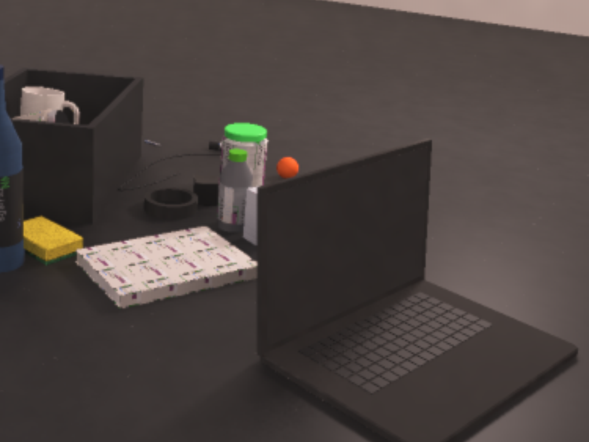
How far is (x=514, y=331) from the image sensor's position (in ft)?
3.82

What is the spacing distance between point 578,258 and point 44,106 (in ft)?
3.15

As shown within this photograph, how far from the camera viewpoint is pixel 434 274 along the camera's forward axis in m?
1.33

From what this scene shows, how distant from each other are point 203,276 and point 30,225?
1.000 feet

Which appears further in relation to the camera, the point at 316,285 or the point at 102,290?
the point at 102,290

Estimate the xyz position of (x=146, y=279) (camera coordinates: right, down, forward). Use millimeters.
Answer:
(-208, 83, 1159)

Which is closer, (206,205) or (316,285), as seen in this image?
(316,285)

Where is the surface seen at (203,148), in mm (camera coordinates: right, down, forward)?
(-198, -158, 1800)

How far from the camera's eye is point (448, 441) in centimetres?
92.8

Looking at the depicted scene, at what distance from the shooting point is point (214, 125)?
1.98m

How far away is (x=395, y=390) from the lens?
3.267ft

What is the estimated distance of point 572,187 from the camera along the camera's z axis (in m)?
1.77

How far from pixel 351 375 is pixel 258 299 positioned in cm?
13.9

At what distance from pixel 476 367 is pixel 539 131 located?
1225mm

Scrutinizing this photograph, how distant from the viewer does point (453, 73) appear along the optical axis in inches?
107.99

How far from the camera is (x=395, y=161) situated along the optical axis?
1.16 metres
